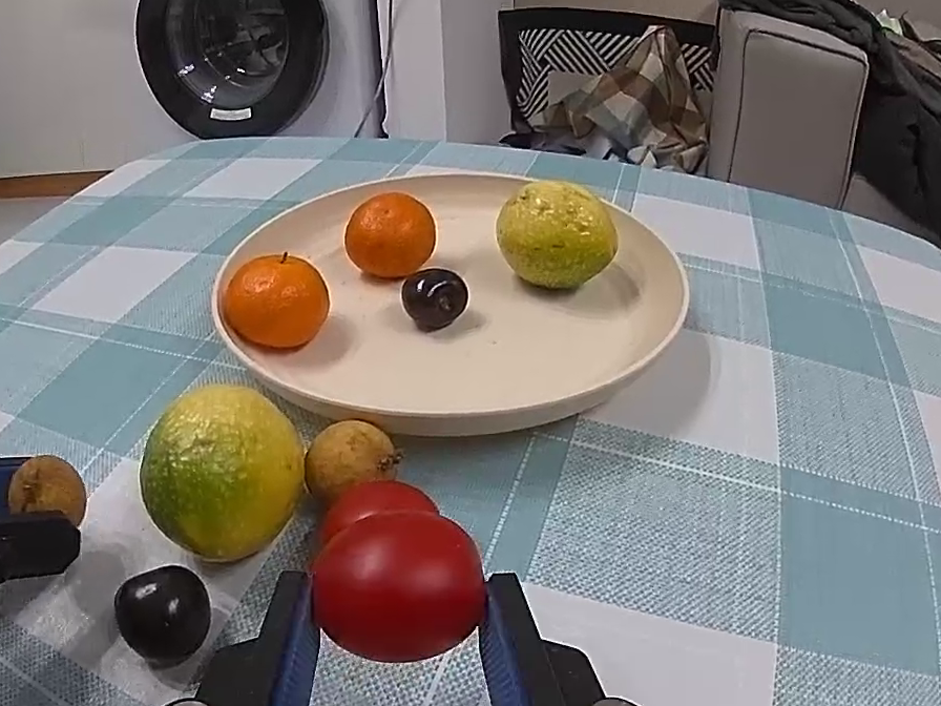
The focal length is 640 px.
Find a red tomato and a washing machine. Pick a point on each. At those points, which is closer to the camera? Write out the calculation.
Red tomato: at (399, 585), depth ≈ 11.3 cm
Washing machine: at (252, 18), depth ≈ 123.1 cm
Compare the depths: 11.3 < 123.1
Closer to the camera: red tomato
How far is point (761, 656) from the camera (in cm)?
15.8
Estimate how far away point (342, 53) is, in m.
1.164
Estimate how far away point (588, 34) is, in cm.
136.4
